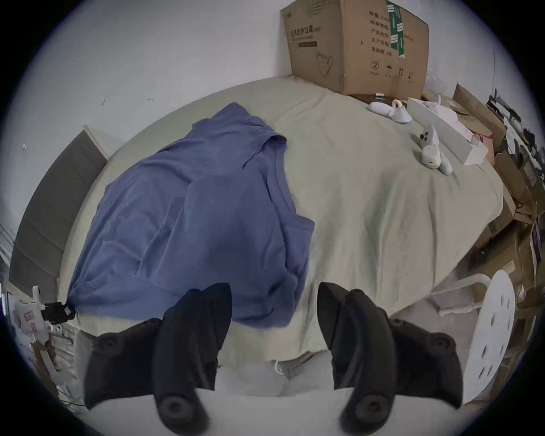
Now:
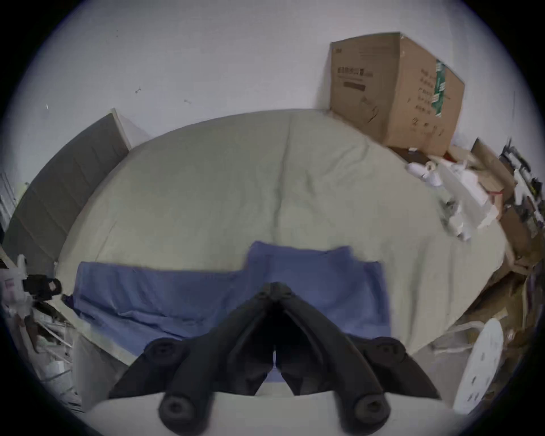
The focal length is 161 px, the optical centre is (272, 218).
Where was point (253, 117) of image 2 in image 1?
[213, 97]
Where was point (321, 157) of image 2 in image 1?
[269, 113]
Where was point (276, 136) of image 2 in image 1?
hidden
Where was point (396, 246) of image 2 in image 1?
[349, 178]
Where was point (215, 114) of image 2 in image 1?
[179, 104]
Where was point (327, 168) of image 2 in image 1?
[273, 121]
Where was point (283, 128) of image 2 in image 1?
[238, 99]
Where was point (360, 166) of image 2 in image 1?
[310, 113]
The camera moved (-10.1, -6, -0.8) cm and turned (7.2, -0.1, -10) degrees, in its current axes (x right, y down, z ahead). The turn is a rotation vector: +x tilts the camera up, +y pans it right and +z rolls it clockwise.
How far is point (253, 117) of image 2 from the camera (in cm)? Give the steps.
Same point in image 1: (213, 97)
Lens distortion: too large to triangulate
Depth ~ 74.9 cm
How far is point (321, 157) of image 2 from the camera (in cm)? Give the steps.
Same point in image 1: (269, 113)
Lens distortion: too large to triangulate
Depth ~ 42.3 cm
